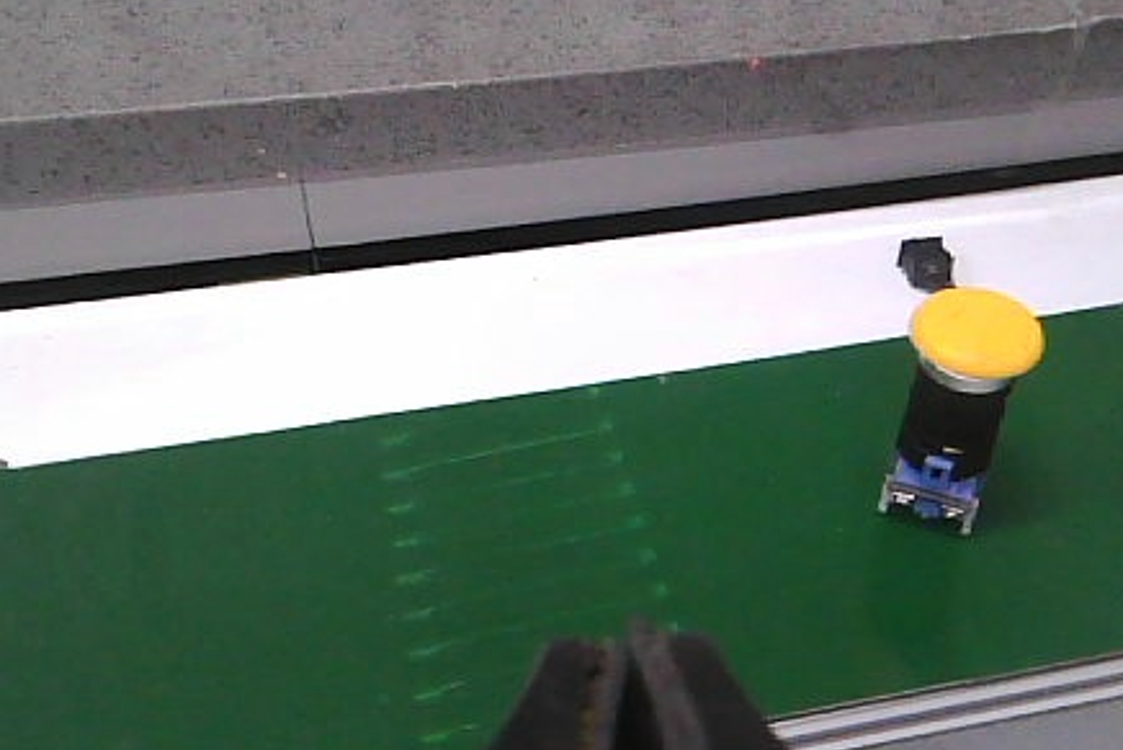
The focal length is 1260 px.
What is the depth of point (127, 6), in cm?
59.9
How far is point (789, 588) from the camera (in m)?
0.39
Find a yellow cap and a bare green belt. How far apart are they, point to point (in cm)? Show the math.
Yellow cap: at (980, 333), depth ≈ 36.4 cm
Bare green belt: at (114, 653), depth ≈ 37.1 cm
Offset in the image plane ≈ 26.8 cm
Depth offset = 37.1 − 36.4 = 0.7 cm
Total distance = √(offset in the image plane² + depth offset²) = √(26.8² + 0.7²) = 26.8 cm
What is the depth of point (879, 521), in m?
0.41
